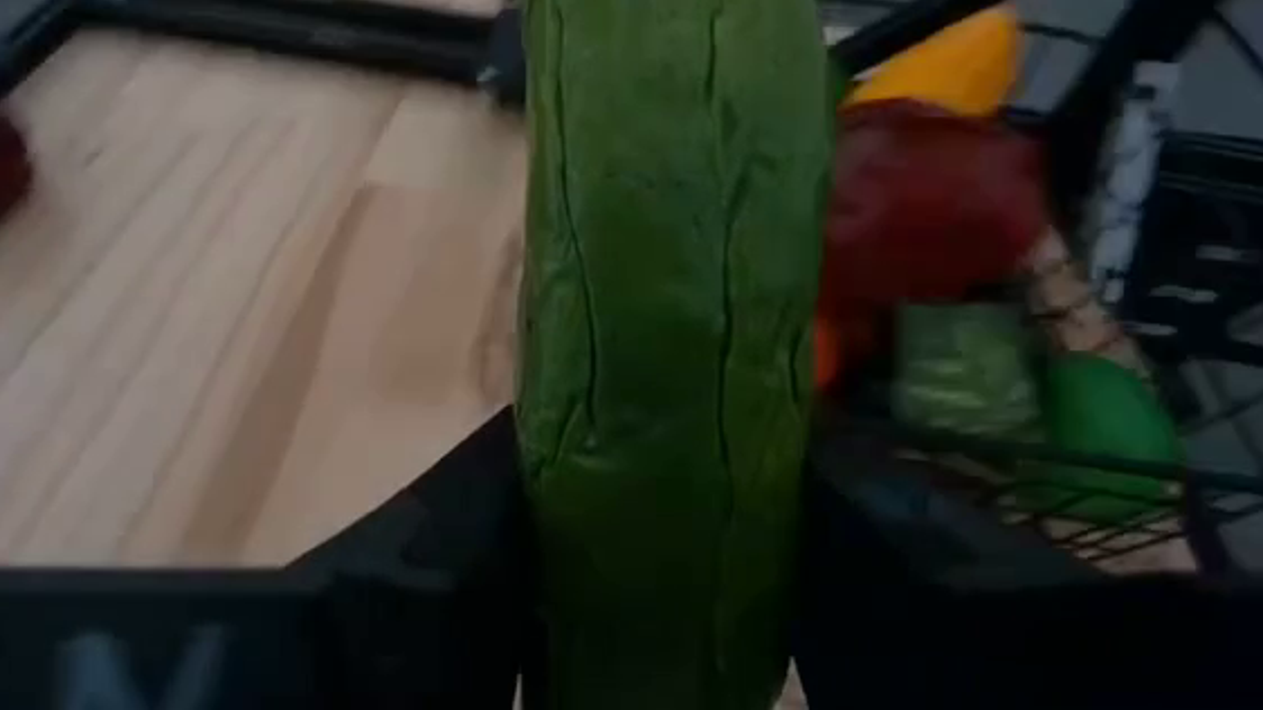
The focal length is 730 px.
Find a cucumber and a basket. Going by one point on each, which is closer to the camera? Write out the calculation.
Cucumber: at (664, 284), depth ≈ 7.3 cm
Basket: at (1192, 194), depth ≈ 52.4 cm
Compare the depths: 7.3 < 52.4
Closer: cucumber
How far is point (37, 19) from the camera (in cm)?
50.7
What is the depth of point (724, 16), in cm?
7.3
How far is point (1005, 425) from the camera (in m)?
0.231
